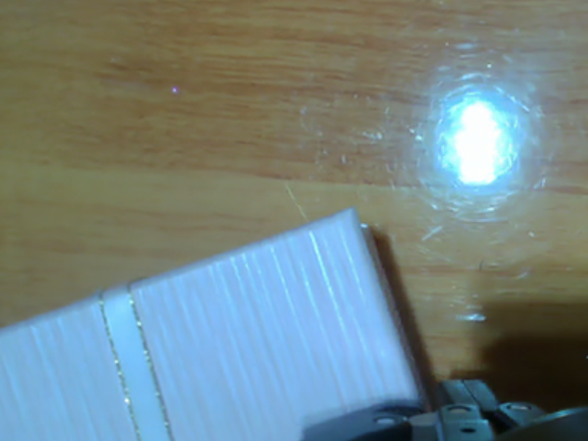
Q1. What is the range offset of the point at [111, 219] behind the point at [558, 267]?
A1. 0.049 meters

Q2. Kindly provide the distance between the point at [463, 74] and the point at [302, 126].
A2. 0.068 meters

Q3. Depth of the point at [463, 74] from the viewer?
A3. 0.271 meters

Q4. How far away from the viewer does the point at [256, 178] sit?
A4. 0.293 meters

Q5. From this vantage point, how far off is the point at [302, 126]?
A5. 0.288 meters

